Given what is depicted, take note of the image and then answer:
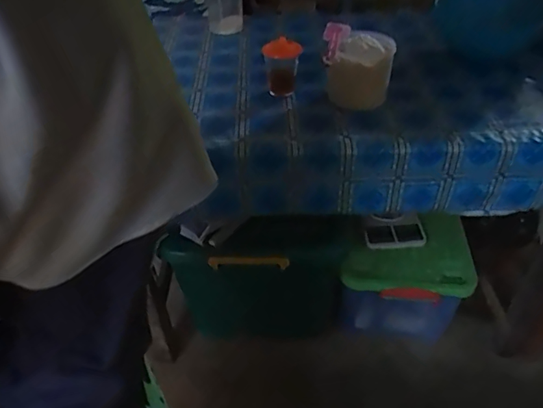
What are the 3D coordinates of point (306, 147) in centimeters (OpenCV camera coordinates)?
(6.2, -10.1, 84.0)

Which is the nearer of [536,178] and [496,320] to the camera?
[536,178]

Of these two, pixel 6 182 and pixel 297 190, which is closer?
pixel 6 182

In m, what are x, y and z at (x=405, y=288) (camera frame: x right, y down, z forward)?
(0.308, 0.193, 1.074)

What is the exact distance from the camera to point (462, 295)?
105.6 centimetres

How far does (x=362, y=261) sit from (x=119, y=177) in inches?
39.76

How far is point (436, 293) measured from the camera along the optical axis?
108.6cm

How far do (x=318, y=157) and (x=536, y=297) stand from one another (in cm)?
75.1

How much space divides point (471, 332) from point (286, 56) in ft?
2.97

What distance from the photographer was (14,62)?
14.5 centimetres

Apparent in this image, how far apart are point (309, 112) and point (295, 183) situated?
0.16 metres

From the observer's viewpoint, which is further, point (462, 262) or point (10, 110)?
point (462, 262)

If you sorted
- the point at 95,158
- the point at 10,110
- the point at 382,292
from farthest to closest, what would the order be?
the point at 382,292, the point at 95,158, the point at 10,110

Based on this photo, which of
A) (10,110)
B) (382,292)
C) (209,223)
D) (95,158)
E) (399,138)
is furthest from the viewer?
(382,292)

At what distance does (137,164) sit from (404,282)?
3.166 feet

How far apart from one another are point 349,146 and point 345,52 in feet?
0.69

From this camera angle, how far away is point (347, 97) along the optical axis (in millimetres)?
946

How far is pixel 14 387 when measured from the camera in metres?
0.34

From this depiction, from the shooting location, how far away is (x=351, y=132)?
31.78 inches

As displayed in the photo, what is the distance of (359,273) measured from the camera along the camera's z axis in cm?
114.2

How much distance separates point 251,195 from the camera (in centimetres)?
86.7

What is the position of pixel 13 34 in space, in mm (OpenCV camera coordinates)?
(-77, -51, 140)

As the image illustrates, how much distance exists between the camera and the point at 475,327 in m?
1.26
